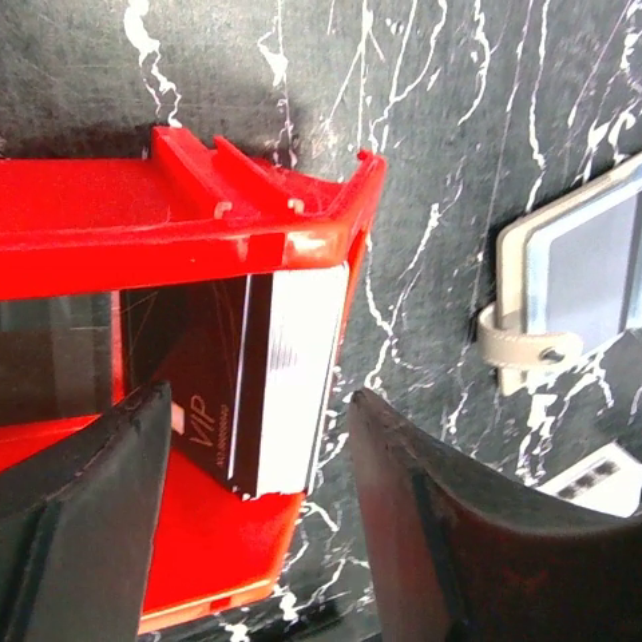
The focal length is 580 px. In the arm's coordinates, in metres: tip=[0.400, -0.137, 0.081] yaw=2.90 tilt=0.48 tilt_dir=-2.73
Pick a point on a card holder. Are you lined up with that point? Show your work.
Card holder: at (625, 253)
Spot straight below the gripper: (243, 372)
Gap right in the picture ≈ 0.200 m
Gap up in the picture ≈ -0.019 m, after correcting for the viewing angle (in raw pixels, the point is above the landing spot)
Picture right, in the arm's axes = (cos(yaw), sin(yaw)) = (cos(2.90), sin(2.90)) = (-0.971, 0.239)
Picture up, in the arm's axes = (-sin(yaw), cos(yaw)) = (-0.239, -0.971)
Move = gap right * picture right + gap up * picture up = 0.200 * (-0.971, 0.239) + (-0.019) * (-0.239, -0.971) = (-0.190, 0.066) m
New position = tip + move = (0.400, -0.137) + (-0.190, 0.066) = (0.210, -0.071) m
Length of the move = sqrt((-0.190)^2 + 0.066^2) = 0.201 m
Lined up (within 0.02 m)? 0.201 >= 0.02, so no
